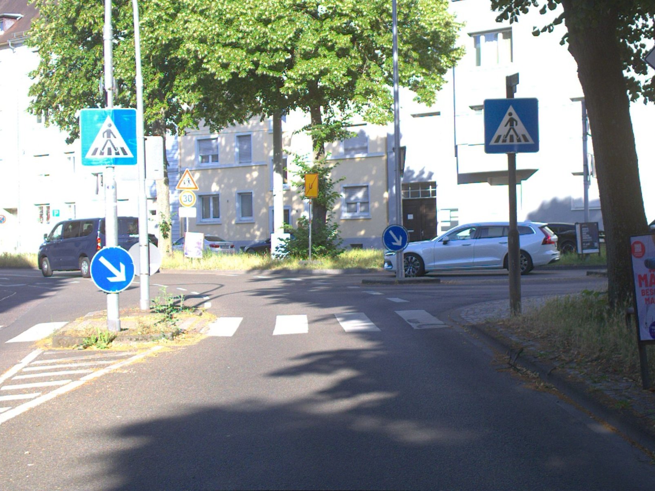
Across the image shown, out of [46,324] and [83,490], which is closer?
[83,490]

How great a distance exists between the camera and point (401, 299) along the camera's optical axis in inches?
1039

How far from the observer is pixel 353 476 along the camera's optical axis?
8539 mm

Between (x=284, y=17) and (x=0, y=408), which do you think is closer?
(x=0, y=408)

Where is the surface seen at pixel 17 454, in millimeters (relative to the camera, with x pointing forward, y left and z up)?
(9210, 2038, -1366)

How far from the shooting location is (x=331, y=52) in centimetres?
4396

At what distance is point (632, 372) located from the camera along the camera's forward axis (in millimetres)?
12587

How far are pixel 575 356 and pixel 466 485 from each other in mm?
6024

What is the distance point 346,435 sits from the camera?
10208 millimetres

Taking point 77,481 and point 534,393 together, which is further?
point 534,393

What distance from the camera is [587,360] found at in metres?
13.7

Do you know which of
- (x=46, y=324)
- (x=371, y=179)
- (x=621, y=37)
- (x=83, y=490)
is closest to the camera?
(x=83, y=490)

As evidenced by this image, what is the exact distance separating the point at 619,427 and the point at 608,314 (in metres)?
5.61

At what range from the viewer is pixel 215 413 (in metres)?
11.4

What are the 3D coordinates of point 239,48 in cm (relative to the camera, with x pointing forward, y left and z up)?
(4285, 269, 599)

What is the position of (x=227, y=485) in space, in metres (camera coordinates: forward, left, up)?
(8.24, 0.59, -1.40)

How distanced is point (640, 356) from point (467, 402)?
6.74 ft

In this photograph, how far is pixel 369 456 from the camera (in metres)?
9.29

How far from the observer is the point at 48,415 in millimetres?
11162

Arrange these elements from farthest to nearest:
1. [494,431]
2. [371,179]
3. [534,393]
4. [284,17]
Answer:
[371,179] > [284,17] > [534,393] > [494,431]

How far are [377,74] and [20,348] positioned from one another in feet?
93.3

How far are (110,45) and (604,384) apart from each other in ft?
131

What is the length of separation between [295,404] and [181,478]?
3560 mm
